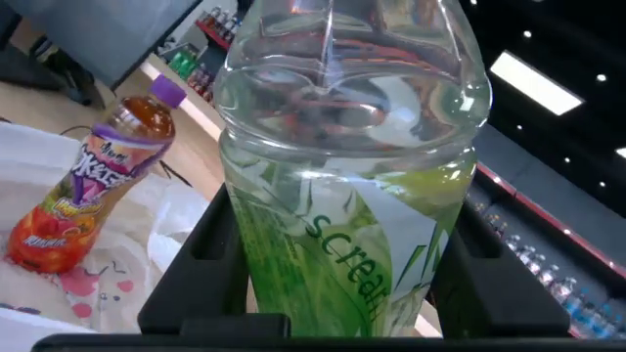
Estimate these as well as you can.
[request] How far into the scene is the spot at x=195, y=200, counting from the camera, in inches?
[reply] About 14.0 inches.
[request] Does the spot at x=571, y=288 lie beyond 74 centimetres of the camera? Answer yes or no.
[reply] Yes.
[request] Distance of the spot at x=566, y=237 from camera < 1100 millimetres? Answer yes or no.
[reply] No.
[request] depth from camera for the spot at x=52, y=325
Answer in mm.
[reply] About 203 millimetres.
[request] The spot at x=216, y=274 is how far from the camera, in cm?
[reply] About 7.4 centimetres.
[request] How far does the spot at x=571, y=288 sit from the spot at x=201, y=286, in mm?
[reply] About 2058 millimetres.
